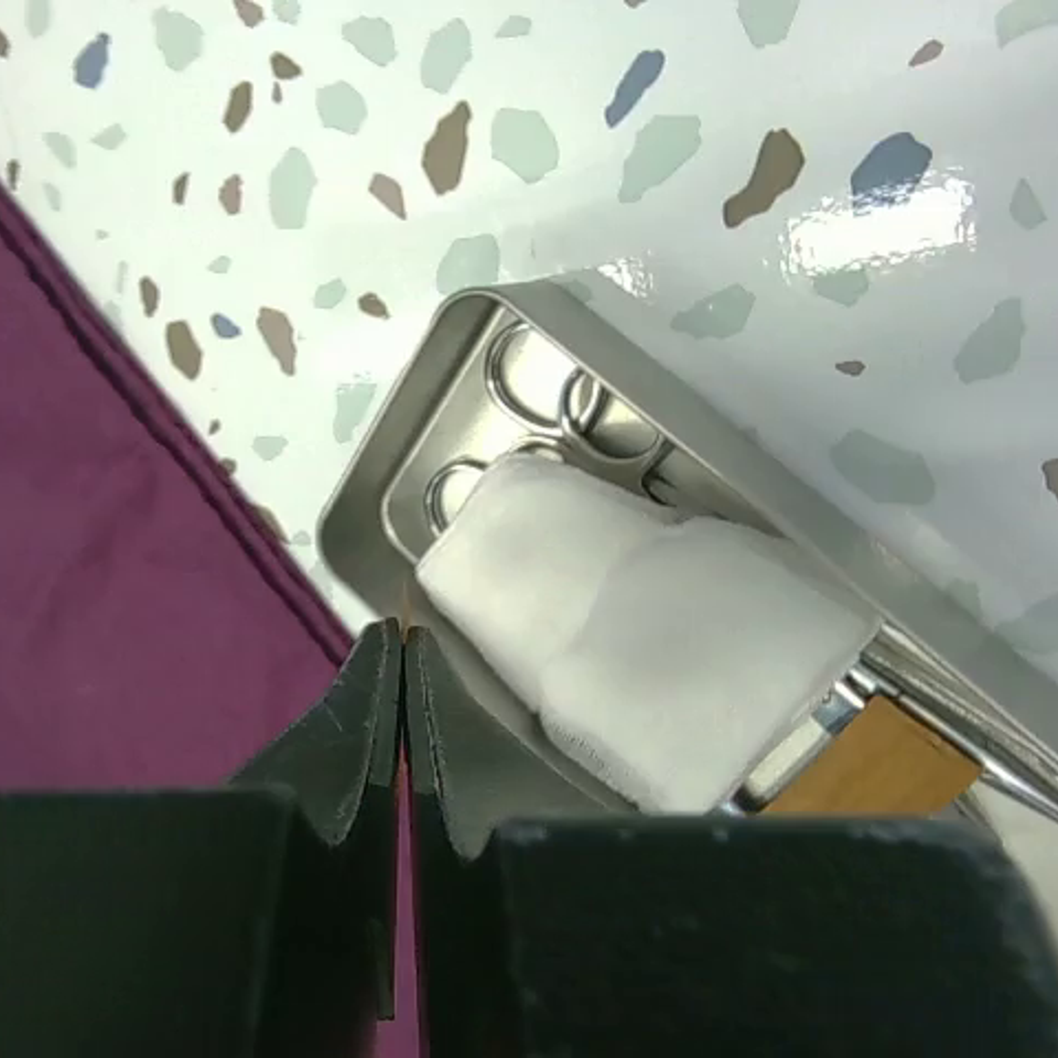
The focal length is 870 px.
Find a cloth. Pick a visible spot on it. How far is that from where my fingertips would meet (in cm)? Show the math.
Where the fingertips would meet: at (404, 647), depth ≈ 14.9 cm
Cloth: at (666, 644), depth ≈ 19.0 cm
Forward = object depth − fingertip depth = 19.0 − 14.9 = 4.1 cm
Right of the fingertips ≈ 5.7 cm
Down from the fingertips ≈ 0.4 cm
Total distance = √(forward² + right² + down²) = √(4.1² + 5.7² + 0.4²) = 7.0 cm
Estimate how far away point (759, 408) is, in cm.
18.3
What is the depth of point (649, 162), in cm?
18.0
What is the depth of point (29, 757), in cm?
40.4
